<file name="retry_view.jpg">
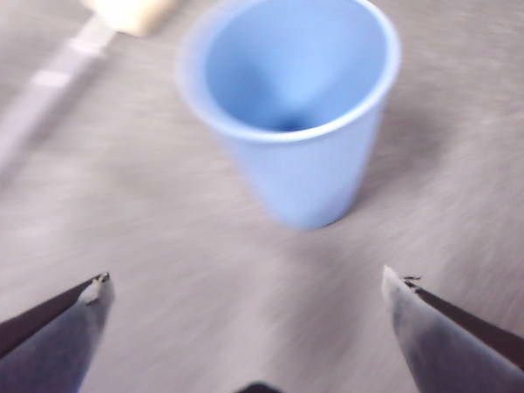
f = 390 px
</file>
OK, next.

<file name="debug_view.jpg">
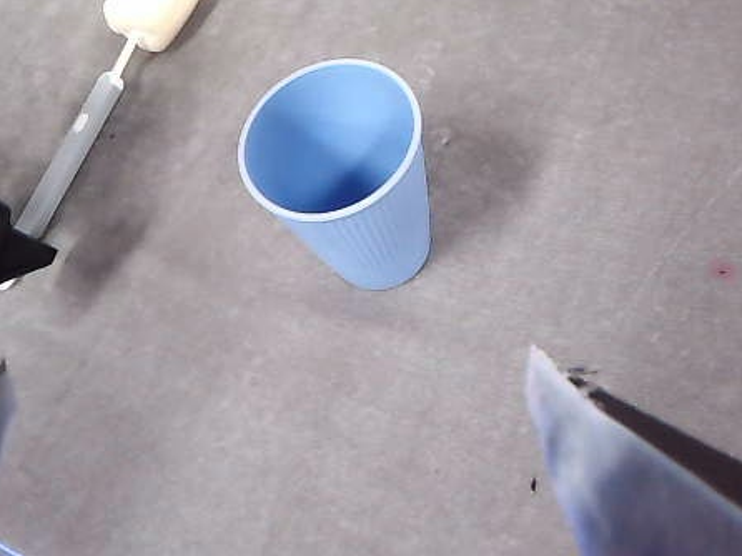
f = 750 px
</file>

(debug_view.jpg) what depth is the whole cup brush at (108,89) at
Approx. 20.7 in
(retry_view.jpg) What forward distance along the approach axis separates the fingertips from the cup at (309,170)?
Approx. 1.8 in
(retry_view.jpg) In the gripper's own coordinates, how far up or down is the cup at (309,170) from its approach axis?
Up: 1.1 in
